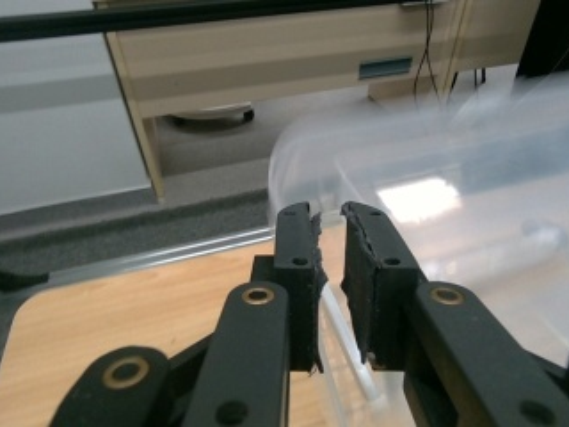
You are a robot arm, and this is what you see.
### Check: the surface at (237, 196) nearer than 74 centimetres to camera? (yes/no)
no

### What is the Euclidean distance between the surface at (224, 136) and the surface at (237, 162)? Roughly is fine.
24 centimetres

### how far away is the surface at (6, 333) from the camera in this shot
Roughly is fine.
103 centimetres

